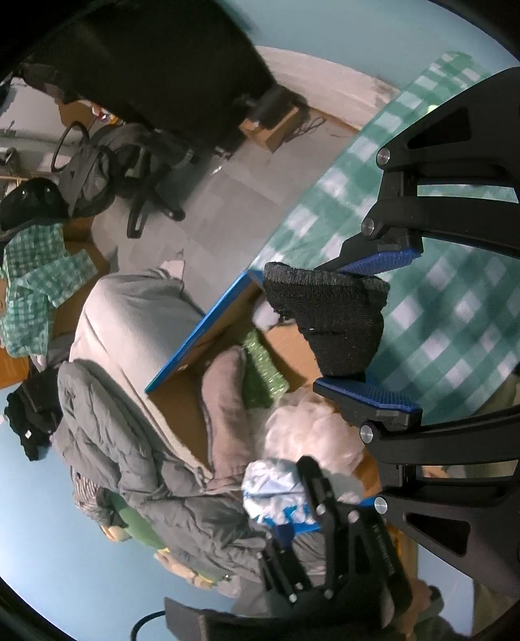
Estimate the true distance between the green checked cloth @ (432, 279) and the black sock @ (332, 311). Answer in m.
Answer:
0.24 m
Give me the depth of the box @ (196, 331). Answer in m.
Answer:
0.25 m
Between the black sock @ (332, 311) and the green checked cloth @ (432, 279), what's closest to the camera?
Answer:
The black sock
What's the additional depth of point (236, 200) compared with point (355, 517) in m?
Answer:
0.93 m
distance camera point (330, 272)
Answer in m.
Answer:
0.10 m
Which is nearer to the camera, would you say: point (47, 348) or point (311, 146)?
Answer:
Point (311, 146)
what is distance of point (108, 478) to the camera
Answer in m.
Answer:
0.81 m
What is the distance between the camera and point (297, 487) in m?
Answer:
0.14 m
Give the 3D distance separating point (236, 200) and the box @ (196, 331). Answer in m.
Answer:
0.98 m
